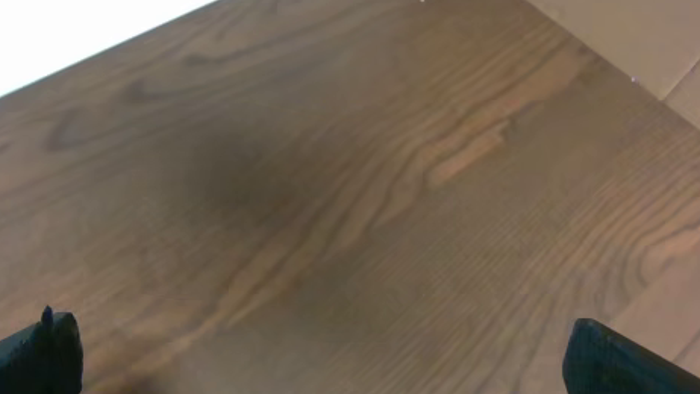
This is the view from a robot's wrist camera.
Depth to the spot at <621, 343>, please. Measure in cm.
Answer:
8.4
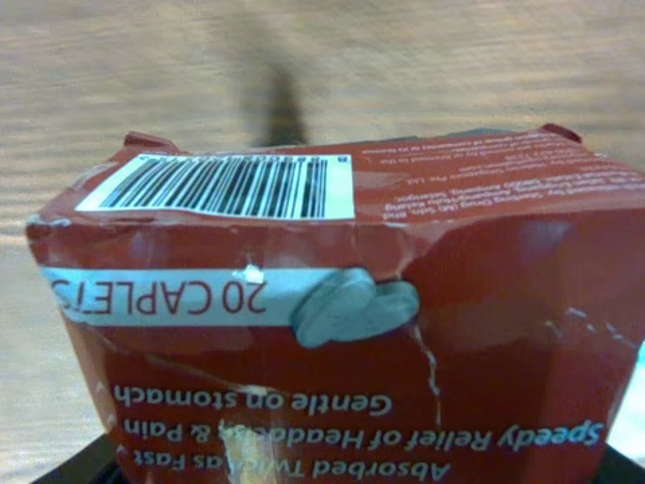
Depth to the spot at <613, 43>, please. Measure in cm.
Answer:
28.5
